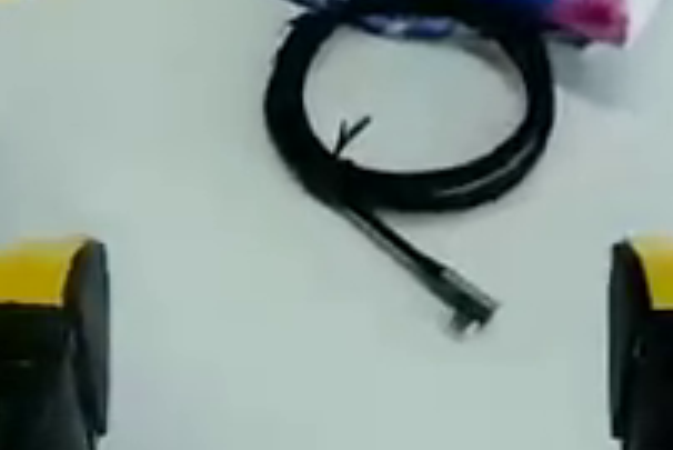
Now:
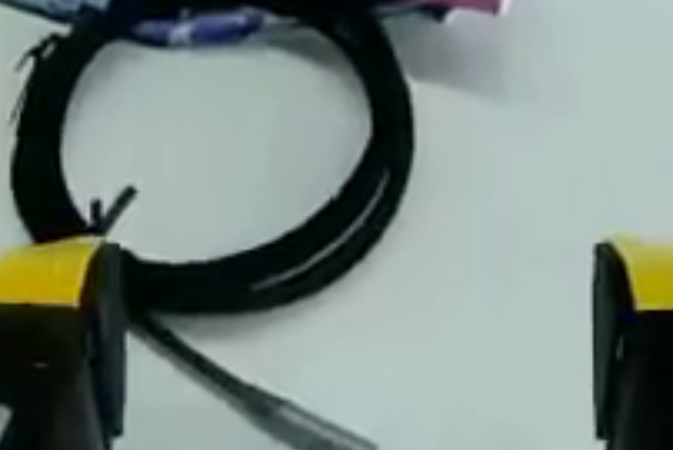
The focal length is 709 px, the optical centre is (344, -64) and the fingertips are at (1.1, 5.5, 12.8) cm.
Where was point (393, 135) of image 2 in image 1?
[540, 119]
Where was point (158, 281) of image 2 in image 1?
[372, 181]
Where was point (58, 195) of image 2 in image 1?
[300, 121]
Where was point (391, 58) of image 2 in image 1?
[547, 68]
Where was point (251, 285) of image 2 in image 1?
[433, 192]
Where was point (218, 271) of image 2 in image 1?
[412, 181]
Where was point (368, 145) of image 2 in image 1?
[521, 122]
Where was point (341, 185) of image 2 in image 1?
[499, 144]
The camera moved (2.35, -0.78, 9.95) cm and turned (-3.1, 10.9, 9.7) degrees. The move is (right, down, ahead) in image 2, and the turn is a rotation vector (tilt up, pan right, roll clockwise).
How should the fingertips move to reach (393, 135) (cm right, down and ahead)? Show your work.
In image 1: (540, 119)
Lens distortion: significant, but it mostly cancels in the depth
Corrected for the turn = (540, 119) rotated by (3.1, -10.9, -9.7) degrees = (423, 50)
Disparity in y = 50 - 135 = -85 px
Pixels from centre = 50 - (-64) = 114 px
Depth = (focal length * move down - pixels from centre * move ahead) / disparity = (709 * (-0.78) - 114 * 9.95) / (-85) = (-553.02 - 1134.3) / (-85) = -1687.32 / (-85) = 19.9 cm
Right of the camera = (x - centre x) * depth / focal length = (393 - 344) * 19.9 / 709 = 1.4 cm
Down from the camera = (y - centre y) * depth / focal length = (135 - (-64)) * 19.9 / 709 = 5.6 cm
From the fingertips = (right, down, depth) - fingertips = (1.4, 5.6, 19.9) - (1.1, 5.5, 12.8) = (0.3, 0.1, 7.1) cm
Is that point where the fingertips would close? no
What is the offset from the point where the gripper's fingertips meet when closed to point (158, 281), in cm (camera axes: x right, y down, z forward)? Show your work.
In image 1: (372, 181)
Lens distortion: too large to triangulate
Depth: about 15.9 cm
Right of the camera: about -4.7 cm
Down from the camera: about 8.7 cm
From the fingertips = (right, down, depth) - fingertips = (-4.7, 8.7, 15.9) - (1.1, 5.5, 12.8) = (-5.8, 3.2, 3.1) cm
Is that point where the fingertips would close? no
